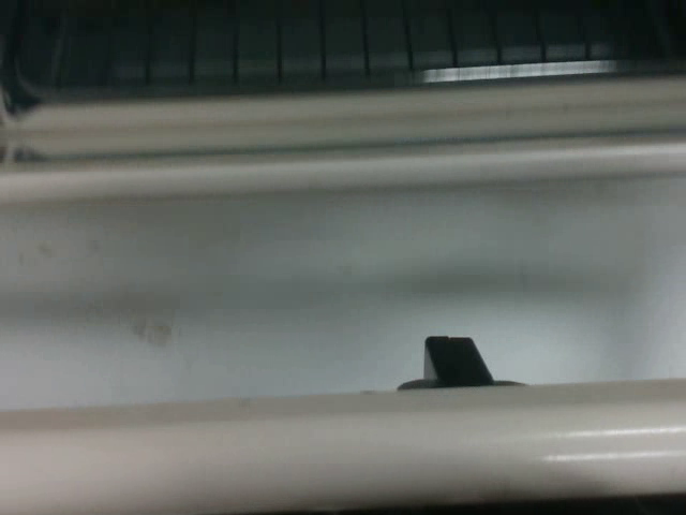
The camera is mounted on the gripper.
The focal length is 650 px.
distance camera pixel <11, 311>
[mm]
~327 mm
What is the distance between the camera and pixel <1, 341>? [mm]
~321 mm
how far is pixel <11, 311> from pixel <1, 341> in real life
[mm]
~16 mm
